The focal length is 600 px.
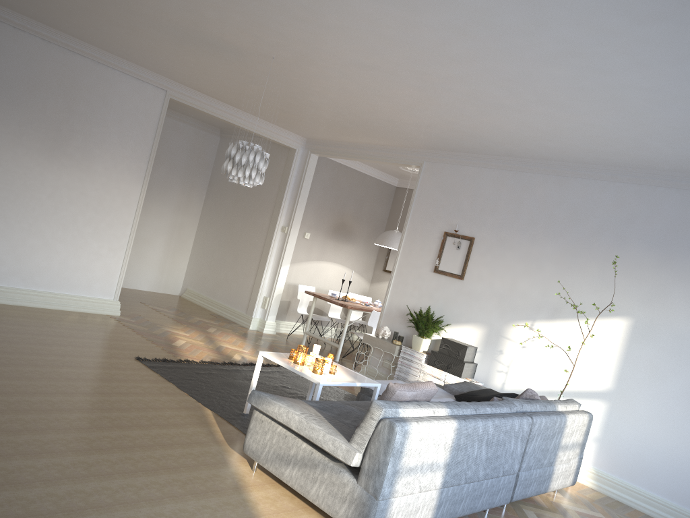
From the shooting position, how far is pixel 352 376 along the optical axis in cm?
462

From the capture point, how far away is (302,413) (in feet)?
11.0

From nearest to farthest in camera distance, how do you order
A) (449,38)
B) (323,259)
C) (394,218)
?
1. (449,38)
2. (323,259)
3. (394,218)

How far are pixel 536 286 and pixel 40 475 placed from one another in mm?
4503

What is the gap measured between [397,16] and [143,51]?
3.37 metres

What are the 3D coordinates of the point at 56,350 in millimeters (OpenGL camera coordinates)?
(-2417, -685, -5002)

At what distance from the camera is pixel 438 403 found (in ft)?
11.1

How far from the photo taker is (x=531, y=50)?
335cm

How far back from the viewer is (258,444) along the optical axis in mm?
3536

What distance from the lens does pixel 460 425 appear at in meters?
3.31

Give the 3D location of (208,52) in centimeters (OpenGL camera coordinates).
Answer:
(-119, 188, -522)

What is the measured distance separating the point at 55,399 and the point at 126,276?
543 cm

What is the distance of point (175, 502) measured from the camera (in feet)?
9.81

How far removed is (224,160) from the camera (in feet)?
31.4

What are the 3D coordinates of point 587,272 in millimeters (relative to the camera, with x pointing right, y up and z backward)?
(2235, -40, -5497)

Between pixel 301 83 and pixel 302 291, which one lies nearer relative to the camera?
pixel 301 83

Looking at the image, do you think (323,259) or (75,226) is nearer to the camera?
(75,226)

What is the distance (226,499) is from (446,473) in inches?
47.1

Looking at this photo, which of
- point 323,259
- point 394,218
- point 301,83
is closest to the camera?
point 301,83

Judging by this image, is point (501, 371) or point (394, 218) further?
point (394, 218)

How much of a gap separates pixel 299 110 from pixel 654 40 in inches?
169

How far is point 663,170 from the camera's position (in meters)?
5.10

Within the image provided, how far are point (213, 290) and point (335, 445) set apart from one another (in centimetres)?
646
